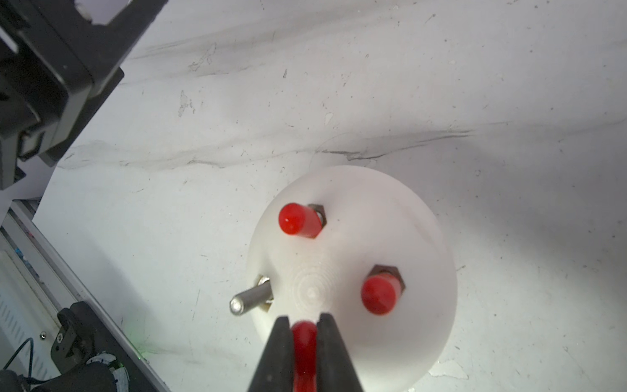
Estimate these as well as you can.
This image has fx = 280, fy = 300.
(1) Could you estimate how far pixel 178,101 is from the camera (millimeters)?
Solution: 316mm
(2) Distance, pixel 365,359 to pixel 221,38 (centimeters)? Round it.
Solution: 32cm
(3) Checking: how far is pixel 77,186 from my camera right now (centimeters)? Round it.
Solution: 36cm
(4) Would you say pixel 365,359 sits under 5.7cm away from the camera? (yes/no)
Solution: no
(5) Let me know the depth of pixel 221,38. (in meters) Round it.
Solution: 0.30m
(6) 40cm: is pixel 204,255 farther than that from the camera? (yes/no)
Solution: no
